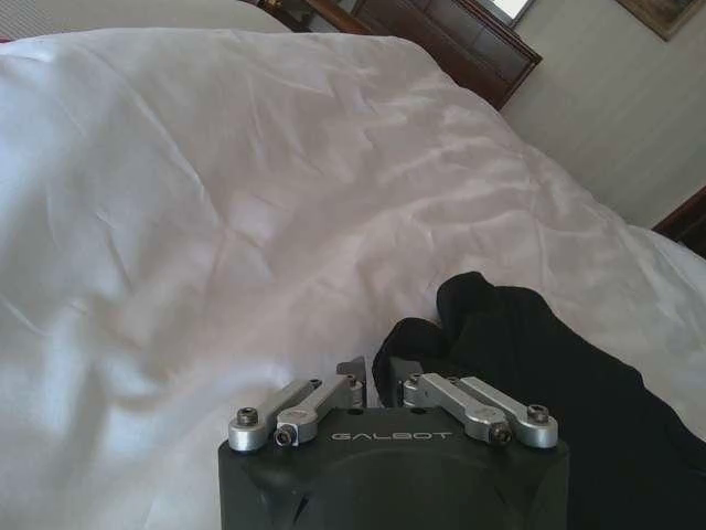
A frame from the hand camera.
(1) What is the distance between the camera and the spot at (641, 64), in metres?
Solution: Depth: 2.895 metres.
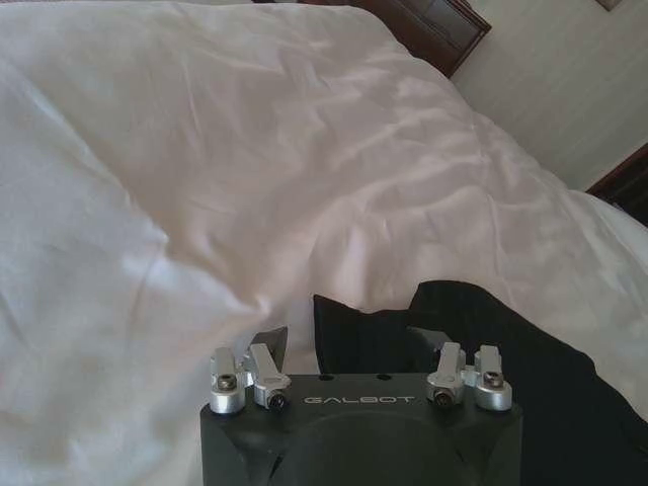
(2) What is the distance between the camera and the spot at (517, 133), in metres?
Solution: Depth: 3.227 metres.
